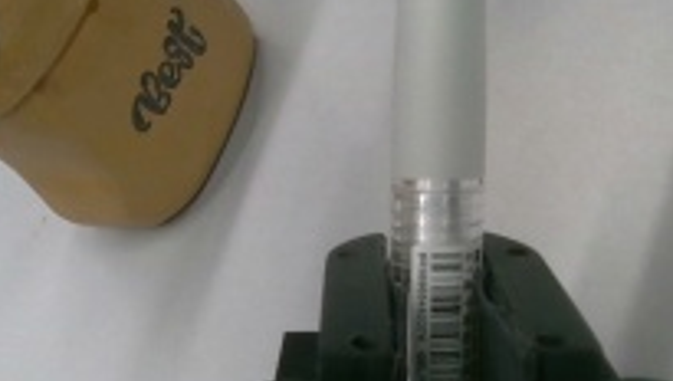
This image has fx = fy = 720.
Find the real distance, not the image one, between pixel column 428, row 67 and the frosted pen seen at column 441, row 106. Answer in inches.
0.2 in

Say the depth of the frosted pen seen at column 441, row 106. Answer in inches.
3.3 in

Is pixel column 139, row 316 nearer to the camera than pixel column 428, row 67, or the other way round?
Pixel column 428, row 67

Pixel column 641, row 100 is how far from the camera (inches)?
6.1 in

